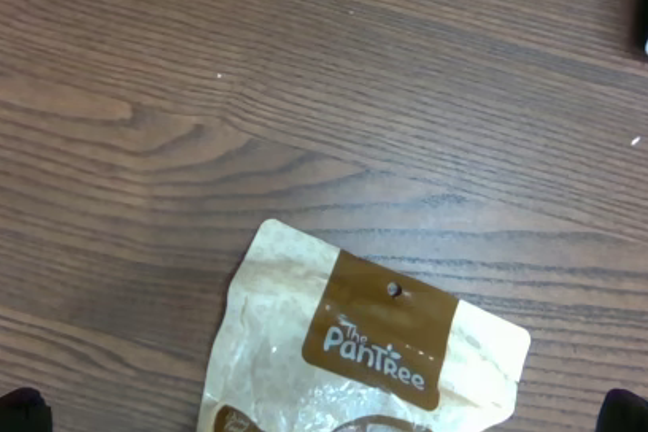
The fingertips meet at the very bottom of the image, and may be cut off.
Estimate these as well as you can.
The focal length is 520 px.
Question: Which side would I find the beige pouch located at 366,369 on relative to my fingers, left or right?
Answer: right

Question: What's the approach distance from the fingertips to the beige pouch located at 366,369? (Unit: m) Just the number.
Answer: 0.123

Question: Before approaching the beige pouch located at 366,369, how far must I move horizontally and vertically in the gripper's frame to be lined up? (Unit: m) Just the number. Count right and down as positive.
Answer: 0.024, 0.093

